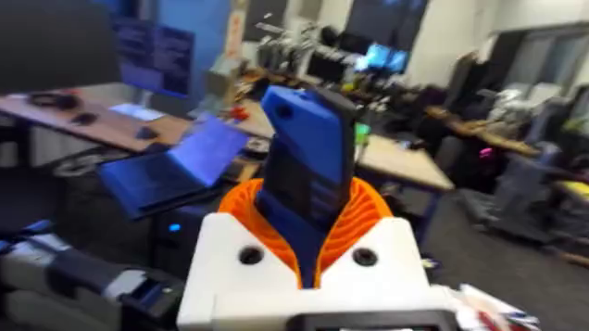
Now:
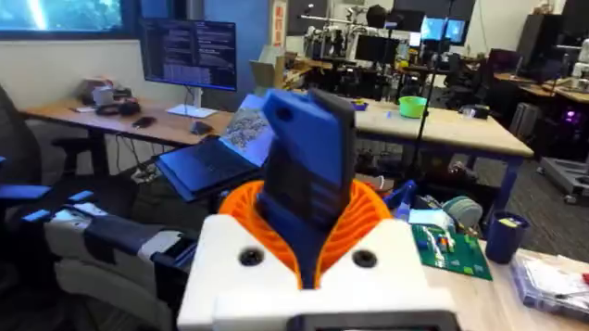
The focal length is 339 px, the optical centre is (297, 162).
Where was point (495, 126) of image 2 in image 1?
[424, 158]
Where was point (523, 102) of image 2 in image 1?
[448, 138]
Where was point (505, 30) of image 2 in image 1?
[439, 66]
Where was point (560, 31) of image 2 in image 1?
[485, 75]
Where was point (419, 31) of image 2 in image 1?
[365, 54]
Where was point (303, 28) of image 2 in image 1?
[258, 35]
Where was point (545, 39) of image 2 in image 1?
[472, 81]
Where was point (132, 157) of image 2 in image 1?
[62, 148]
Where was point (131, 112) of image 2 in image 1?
[70, 106]
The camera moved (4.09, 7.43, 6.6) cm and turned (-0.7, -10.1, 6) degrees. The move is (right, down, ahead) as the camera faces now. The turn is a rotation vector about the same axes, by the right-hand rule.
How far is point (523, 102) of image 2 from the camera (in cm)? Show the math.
In image 1: (448, 138)
Lens distortion: small
Without the rotation = (448, 138) rotated by (0.7, 10.1, -6) degrees = (523, 111)
Shift in y = 111 − 102 = 9 px, too small to triangulate
Depth ≈ 464.4 cm
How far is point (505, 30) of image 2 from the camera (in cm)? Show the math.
In image 1: (439, 66)
Lens distortion: small
Without the rotation = (439, 66) rotated by (0.7, 10.1, -6) degrees = (504, 33)
Shift in y = 33 − 30 = 3 px, too small to triangulate
Depth ≈ 565.5 cm
